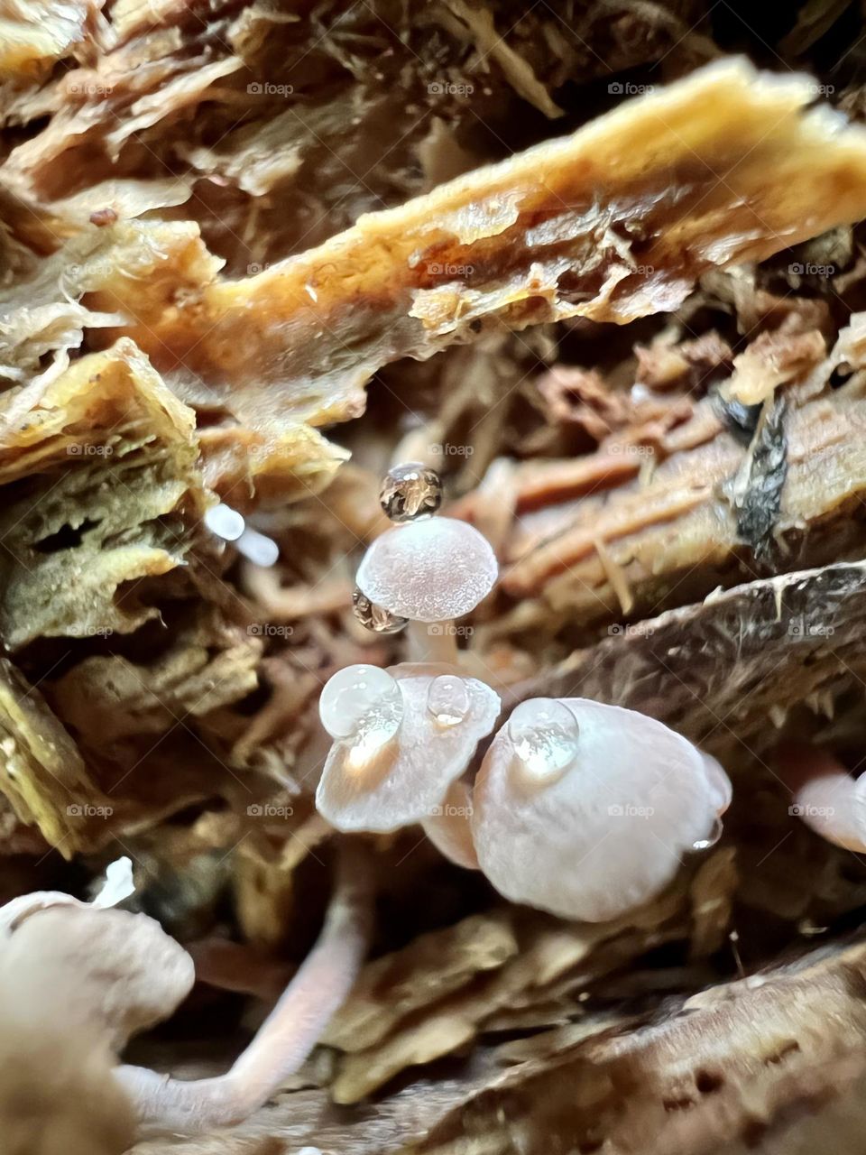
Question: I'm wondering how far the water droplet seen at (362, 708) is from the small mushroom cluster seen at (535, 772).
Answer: 0.5cm.

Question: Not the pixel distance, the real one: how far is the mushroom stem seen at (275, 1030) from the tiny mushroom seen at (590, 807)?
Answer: 1.1cm.

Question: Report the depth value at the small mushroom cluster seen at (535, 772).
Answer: 2.7cm.

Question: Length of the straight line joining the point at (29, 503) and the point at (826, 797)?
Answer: 2.3cm.

